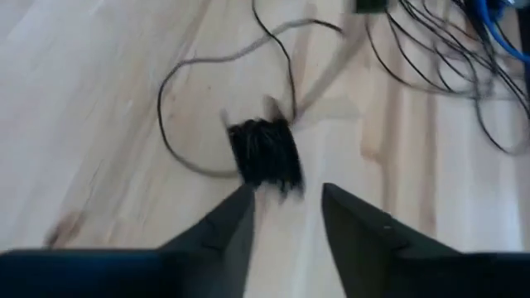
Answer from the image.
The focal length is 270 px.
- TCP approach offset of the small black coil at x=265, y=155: 8.9 centimetres.
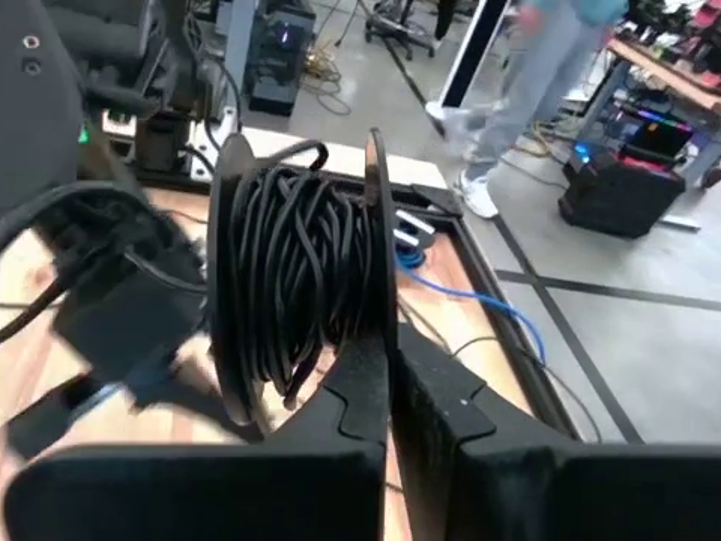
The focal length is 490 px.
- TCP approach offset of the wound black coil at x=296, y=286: 0.8 centimetres.
